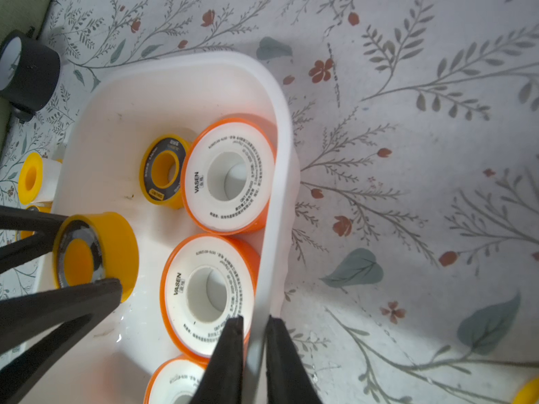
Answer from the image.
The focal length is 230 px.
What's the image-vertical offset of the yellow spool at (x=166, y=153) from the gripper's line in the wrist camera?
Up by 3.8 centimeters
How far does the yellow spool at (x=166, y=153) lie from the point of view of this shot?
Approx. 18.3 centimeters
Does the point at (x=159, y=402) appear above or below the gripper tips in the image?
Below
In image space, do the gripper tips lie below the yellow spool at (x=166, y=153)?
Yes
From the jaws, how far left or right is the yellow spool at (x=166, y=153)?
Left by 7.1 centimeters
